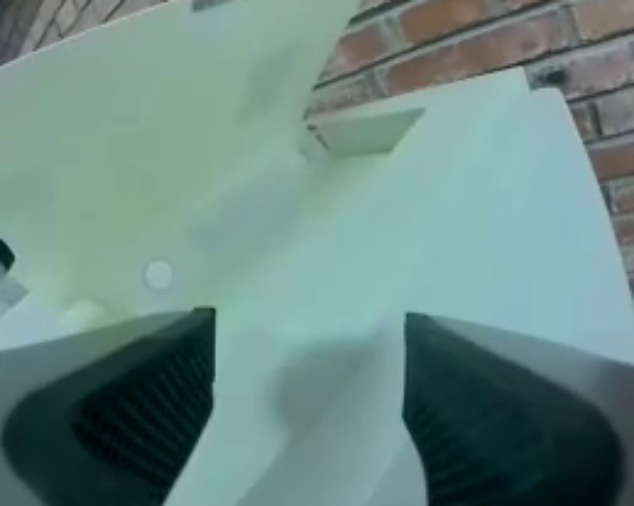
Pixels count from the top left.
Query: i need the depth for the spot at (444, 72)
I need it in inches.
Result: 15.5 inches
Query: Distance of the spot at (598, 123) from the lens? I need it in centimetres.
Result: 35.4 centimetres
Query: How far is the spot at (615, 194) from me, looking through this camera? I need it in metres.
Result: 0.403 metres
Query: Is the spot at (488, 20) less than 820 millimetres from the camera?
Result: yes
